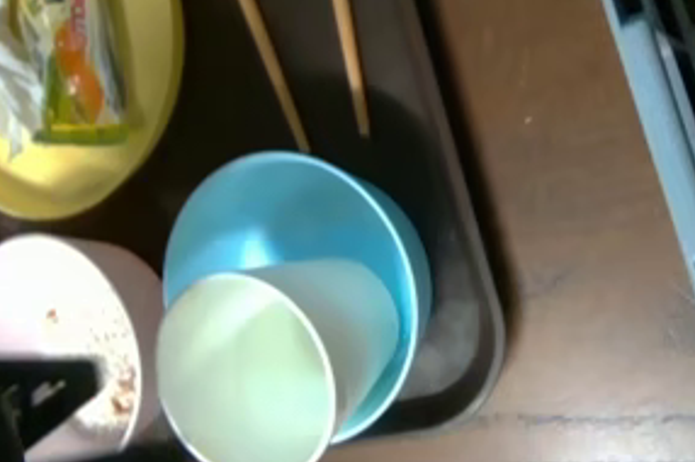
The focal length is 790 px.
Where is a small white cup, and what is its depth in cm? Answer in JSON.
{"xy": [280, 334], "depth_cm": 30.8}
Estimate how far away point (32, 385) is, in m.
0.277
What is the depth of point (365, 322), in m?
0.291
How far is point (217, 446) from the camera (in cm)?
29.4
